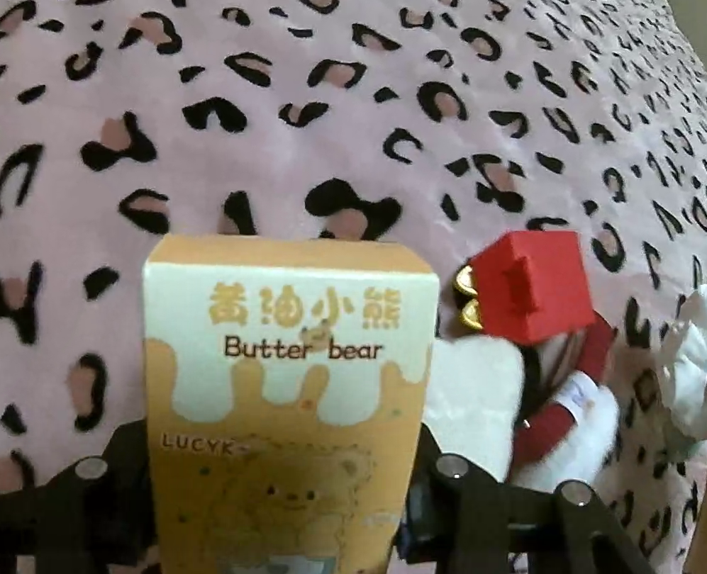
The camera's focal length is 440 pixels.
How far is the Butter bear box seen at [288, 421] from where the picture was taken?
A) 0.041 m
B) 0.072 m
B
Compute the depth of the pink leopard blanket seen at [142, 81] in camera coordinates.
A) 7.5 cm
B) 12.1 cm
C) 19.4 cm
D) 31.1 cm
C
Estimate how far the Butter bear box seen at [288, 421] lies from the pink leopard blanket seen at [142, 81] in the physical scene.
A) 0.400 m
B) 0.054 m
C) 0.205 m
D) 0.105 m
C
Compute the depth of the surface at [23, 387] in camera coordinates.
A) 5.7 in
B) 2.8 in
A
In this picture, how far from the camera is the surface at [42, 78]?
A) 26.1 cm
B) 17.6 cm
B
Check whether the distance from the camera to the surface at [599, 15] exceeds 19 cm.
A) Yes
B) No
A
